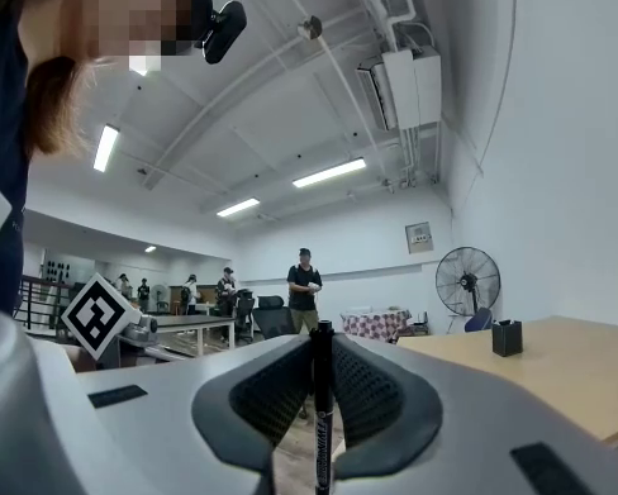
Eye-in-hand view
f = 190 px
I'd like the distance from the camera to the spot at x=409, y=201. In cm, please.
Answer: Roughly 339.8 centimeters from the viewpoint.
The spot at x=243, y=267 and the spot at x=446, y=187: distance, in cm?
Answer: That's roughly 537.6 centimeters.
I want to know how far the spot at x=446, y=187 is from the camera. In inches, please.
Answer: Maybe 114.9 inches.
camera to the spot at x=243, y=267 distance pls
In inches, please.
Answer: 215.7 inches.
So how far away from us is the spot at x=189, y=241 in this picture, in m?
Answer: 4.592 meters from the camera.
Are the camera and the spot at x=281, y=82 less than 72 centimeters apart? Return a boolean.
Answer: False
